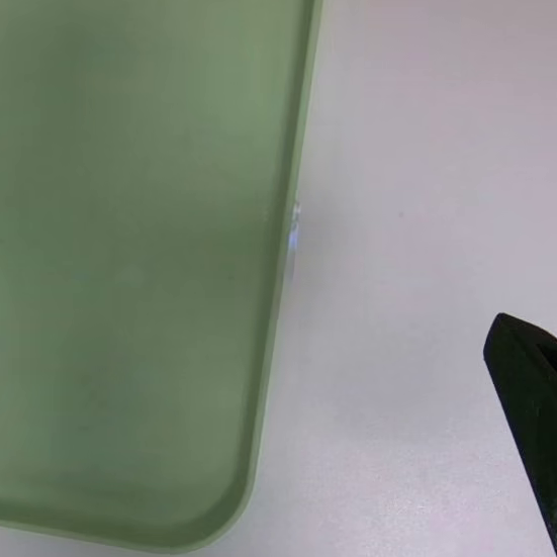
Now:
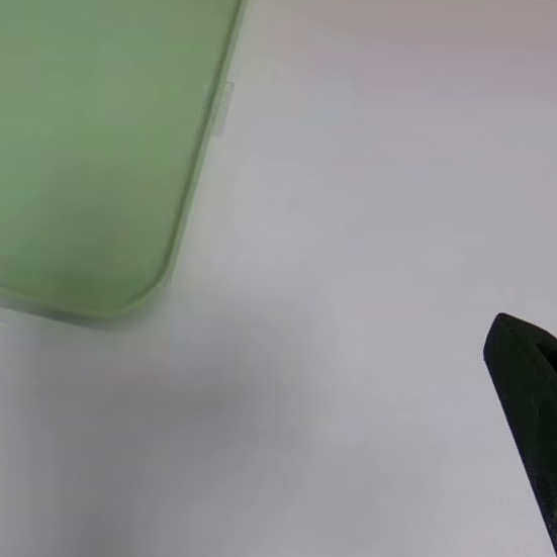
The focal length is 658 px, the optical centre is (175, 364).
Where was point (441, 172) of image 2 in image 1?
out of view
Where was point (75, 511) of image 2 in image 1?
out of view
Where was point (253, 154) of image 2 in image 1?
[333, 302]
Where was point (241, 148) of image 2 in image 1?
[316, 295]
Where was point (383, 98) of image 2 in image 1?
[501, 203]
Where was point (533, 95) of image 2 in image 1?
out of view
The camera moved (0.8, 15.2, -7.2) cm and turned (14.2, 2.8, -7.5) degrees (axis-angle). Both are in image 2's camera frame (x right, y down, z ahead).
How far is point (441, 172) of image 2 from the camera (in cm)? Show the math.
In image 1: out of view, so can't triangulate
Depth by eye: about 32.0 cm
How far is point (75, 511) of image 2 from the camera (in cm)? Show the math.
In image 1: out of view, so can't triangulate
Depth by eye: about 29.7 cm
